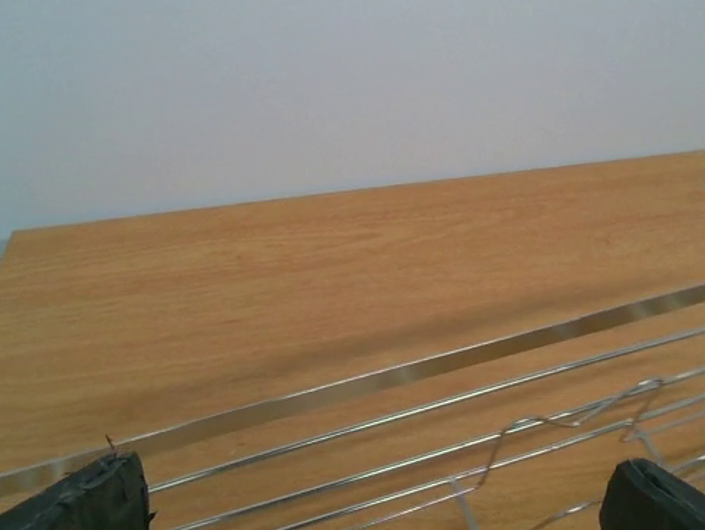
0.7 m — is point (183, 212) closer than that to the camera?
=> Yes.
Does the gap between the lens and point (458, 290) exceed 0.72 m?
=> No.
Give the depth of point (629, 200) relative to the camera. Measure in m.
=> About 0.494 m.
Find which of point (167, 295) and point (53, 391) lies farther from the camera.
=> Point (167, 295).
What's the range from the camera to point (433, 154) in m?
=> About 0.510 m.
